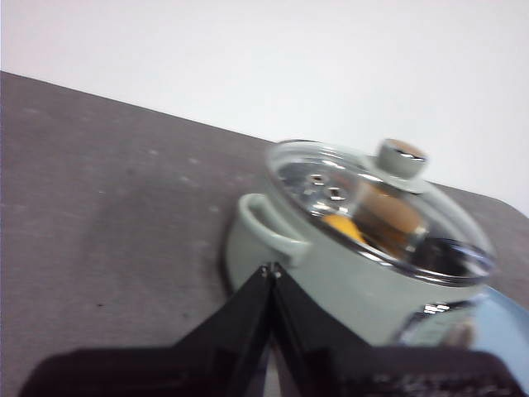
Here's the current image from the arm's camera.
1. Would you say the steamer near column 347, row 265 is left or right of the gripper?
Right.
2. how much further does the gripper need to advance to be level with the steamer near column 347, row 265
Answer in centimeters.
13.6 cm.
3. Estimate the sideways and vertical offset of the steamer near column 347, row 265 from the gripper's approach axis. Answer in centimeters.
Right: 5.5 cm and down: 7.1 cm.
